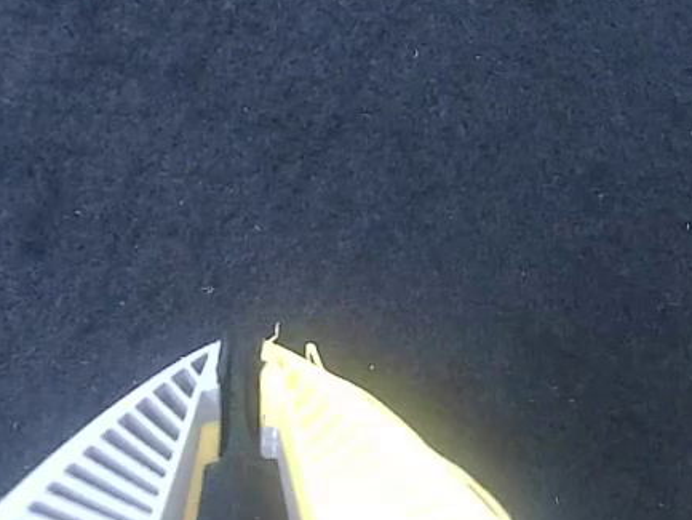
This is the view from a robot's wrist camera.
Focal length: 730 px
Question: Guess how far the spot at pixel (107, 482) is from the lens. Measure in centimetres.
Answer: It's 9.5 cm away.

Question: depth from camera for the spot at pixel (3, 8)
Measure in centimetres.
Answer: It's roughly 17.7 cm from the lens.

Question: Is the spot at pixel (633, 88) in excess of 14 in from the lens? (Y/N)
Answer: N.

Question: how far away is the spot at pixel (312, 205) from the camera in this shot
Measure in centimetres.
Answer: Around 17.9 cm.

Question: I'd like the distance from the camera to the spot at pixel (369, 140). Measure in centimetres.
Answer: Roughly 18.8 cm from the viewpoint.

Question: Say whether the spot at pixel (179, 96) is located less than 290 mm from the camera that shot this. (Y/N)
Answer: Y.

